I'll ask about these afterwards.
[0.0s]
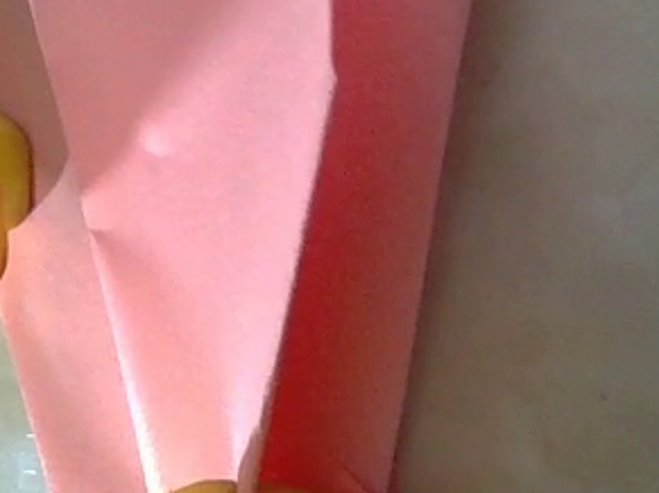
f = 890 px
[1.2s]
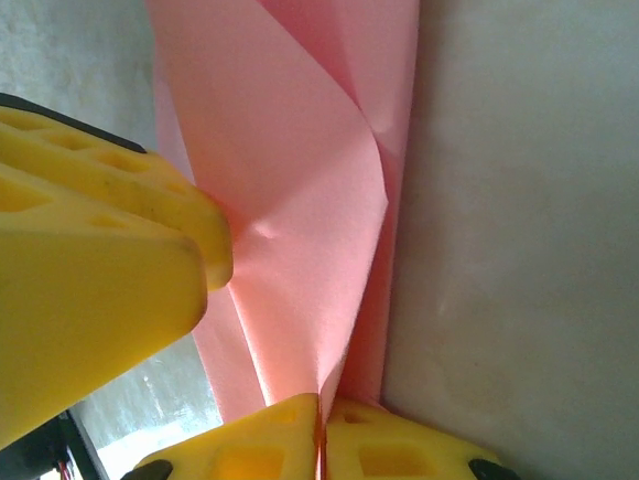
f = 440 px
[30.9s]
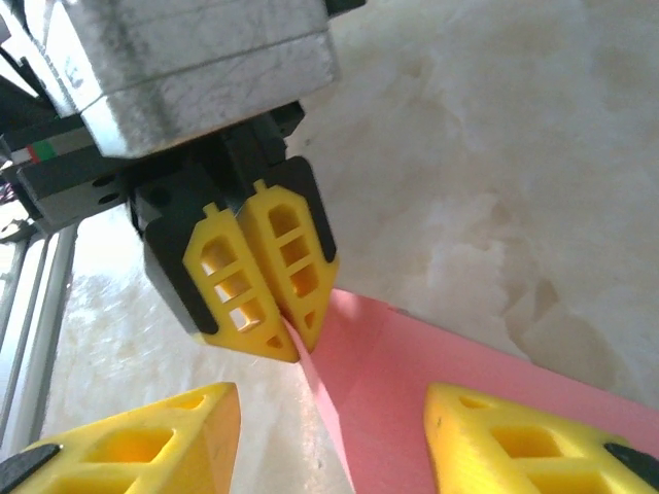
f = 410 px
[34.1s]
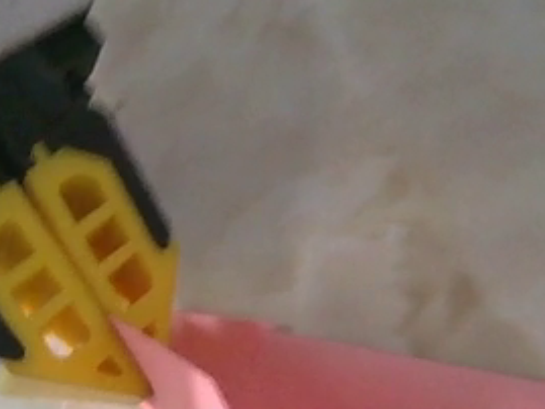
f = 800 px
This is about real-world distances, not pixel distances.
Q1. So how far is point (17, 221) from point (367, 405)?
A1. 9.1 cm

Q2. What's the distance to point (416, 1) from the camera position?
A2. 23.7 cm

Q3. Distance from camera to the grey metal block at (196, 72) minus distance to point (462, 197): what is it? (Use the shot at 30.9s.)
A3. -11.2 cm

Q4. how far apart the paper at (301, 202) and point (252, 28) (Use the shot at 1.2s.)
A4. 3.7 cm

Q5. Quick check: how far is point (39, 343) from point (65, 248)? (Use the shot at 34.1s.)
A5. 2.2 cm

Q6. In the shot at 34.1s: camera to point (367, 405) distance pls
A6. 18.7 cm

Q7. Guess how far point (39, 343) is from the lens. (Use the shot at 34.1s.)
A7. 17.2 cm

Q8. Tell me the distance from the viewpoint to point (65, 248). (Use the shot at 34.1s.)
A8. 17.8 cm

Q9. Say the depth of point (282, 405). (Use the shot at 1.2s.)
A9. 8.2 cm

